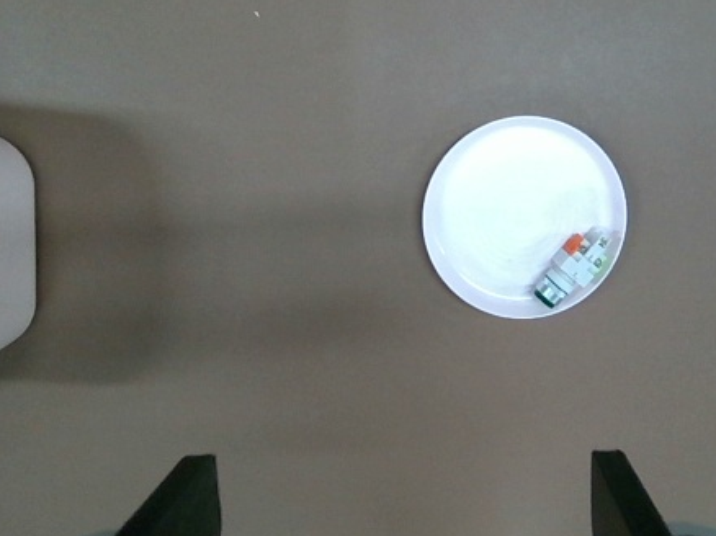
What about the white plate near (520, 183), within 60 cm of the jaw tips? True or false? True
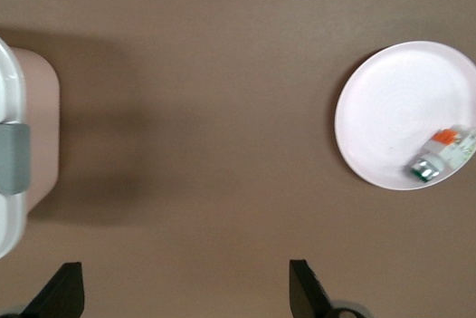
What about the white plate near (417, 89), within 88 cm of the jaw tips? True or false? True
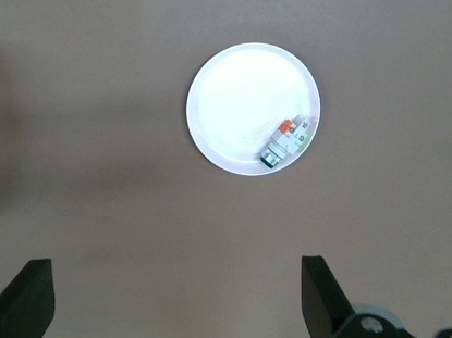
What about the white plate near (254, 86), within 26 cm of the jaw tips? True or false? False
